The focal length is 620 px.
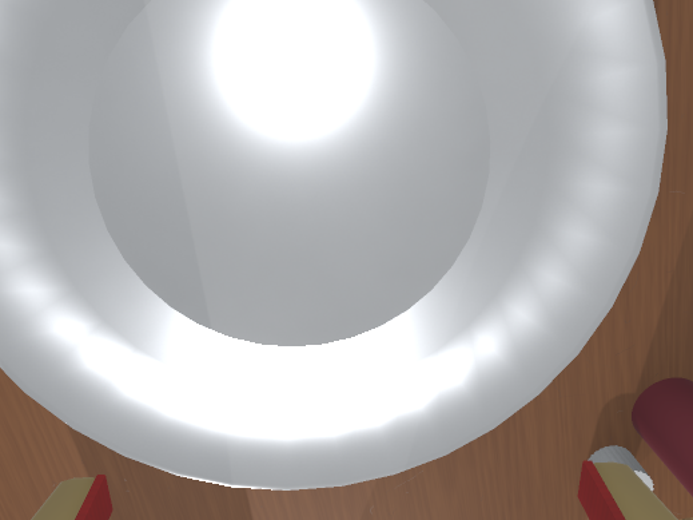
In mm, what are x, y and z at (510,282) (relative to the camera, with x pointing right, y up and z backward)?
(62, -9, -236)

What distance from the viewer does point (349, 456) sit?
246mm

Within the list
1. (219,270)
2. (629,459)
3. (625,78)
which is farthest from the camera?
(629,459)

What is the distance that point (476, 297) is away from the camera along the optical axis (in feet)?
0.79

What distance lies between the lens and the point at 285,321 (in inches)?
9.52

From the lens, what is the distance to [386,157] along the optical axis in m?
0.22

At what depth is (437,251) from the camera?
0.24 metres

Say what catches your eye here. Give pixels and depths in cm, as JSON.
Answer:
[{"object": "plate", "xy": [282, 182], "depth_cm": 22.3}]

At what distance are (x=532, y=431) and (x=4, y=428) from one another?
0.22 m

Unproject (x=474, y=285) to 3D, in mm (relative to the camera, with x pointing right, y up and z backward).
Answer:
(49, -10, -239)

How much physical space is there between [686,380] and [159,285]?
222 millimetres

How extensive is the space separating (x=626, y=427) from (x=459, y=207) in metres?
0.13

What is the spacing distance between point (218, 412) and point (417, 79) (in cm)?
14.5

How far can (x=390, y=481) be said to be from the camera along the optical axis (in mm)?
278

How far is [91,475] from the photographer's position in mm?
264

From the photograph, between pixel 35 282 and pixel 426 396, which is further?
pixel 426 396

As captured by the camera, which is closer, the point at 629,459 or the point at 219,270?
the point at 219,270

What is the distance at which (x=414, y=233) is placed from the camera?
233mm
